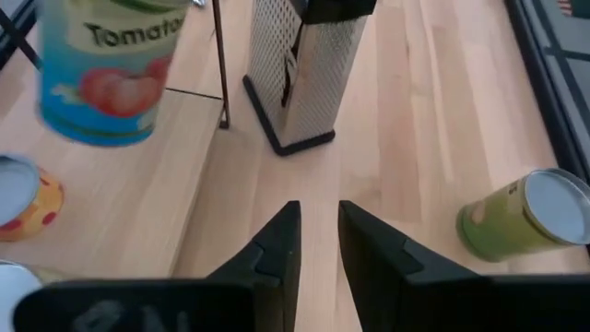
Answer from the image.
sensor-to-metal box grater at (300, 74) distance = 24.6 cm.
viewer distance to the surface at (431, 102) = 41.3 cm.
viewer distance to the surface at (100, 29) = 13.7 cm.
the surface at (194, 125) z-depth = 30.5 cm.
